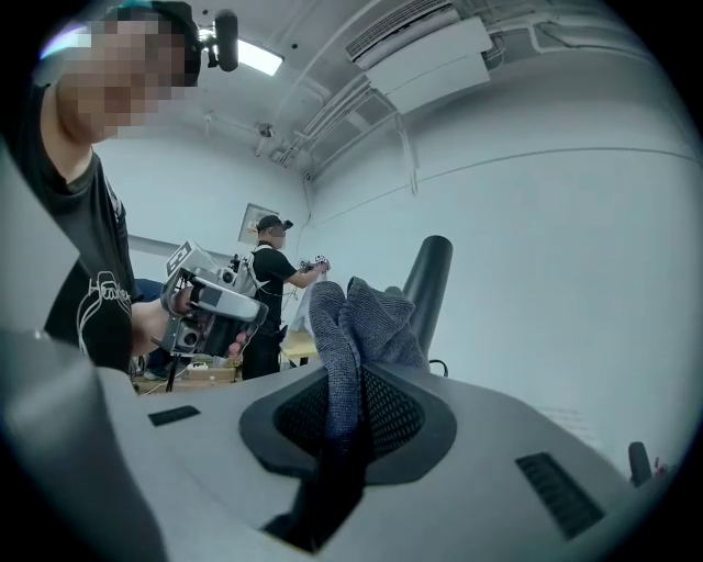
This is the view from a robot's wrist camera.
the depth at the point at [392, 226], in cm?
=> 133cm
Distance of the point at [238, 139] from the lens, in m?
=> 1.71m
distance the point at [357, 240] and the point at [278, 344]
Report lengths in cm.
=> 116cm
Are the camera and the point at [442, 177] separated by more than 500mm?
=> yep
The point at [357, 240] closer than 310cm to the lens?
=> yep
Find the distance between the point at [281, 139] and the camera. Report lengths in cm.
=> 177cm
